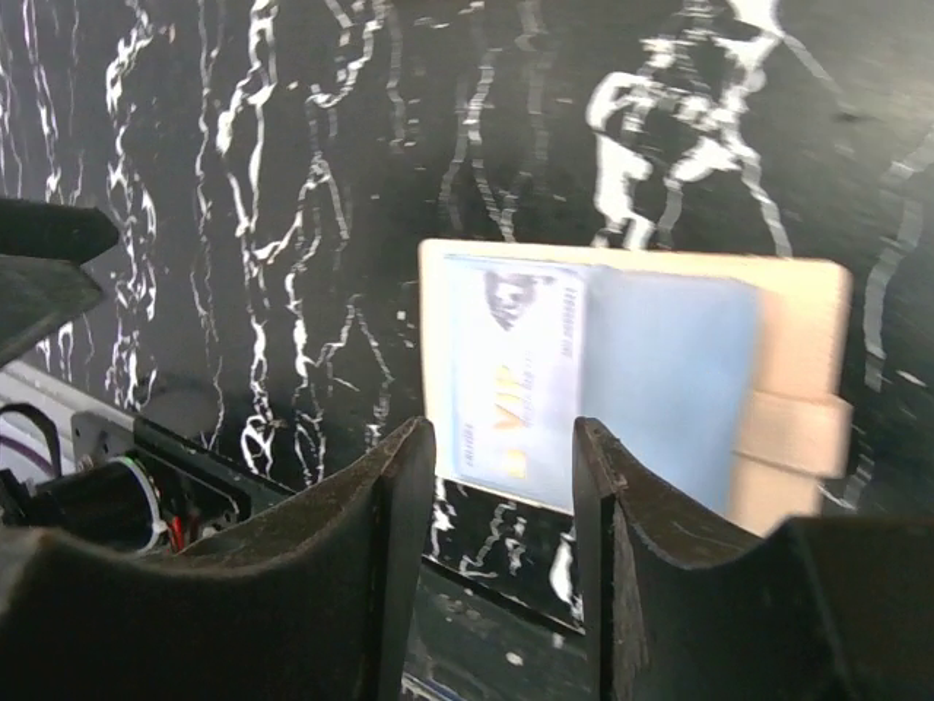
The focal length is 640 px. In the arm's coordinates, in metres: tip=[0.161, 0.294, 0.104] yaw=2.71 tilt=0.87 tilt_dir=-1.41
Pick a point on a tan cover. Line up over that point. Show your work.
Tan cover: at (796, 415)
Going straight down, the gripper lands at: (636, 371)
Error right in the picture ≈ 0.052 m
Error up in the picture ≈ -0.008 m
Picture right, in the arm's axes = (cos(yaw), sin(yaw)) = (cos(2.71), sin(2.71)) = (-0.908, 0.418)
Picture up, in the arm's axes = (-sin(yaw), cos(yaw)) = (-0.418, -0.908)
Move = error right * picture right + error up * picture up = 0.052 * (-0.908, 0.418) + (-0.008) * (-0.418, -0.908) = (-0.044, 0.029) m
Goal = tip + move = (0.161, 0.294) + (-0.044, 0.029) = (0.117, 0.323) m
Length of the move = sqrt((-0.044)^2 + 0.029^2) = 0.053 m
Already lined up (within 0.02 m)? 0.053 >= 0.02, so no
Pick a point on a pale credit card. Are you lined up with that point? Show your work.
Pale credit card: at (515, 298)
Going straight down, the gripper lands at: (636, 371)
Error right in the picture ≈ -0.048 m
Error up in the picture ≈ 0.023 m
Picture right, in the arm's axes = (cos(yaw), sin(yaw)) = (cos(2.71), sin(2.71)) = (-0.908, 0.418)
Picture up, in the arm's axes = (-sin(yaw), cos(yaw)) = (-0.418, -0.908)
Move = error right * picture right + error up * picture up = -0.048 * (-0.908, 0.418) + 0.023 * (-0.418, -0.908) = (0.034, -0.041) m
Goal = tip + move = (0.161, 0.294) + (0.034, -0.041) = (0.195, 0.253) m
Length of the move = sqrt(0.034^2 + (-0.041)^2) = 0.053 m
Lined up (within 0.02 m)? 0.053 >= 0.02, so no
